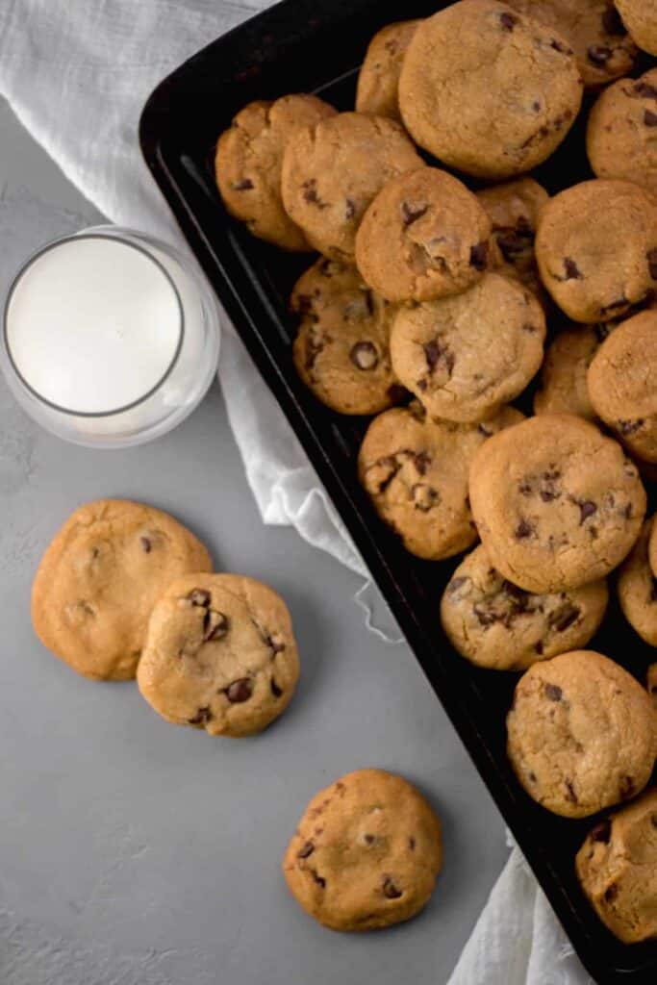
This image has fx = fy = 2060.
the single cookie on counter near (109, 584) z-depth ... 84.5cm
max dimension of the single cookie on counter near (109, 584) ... 7.3cm
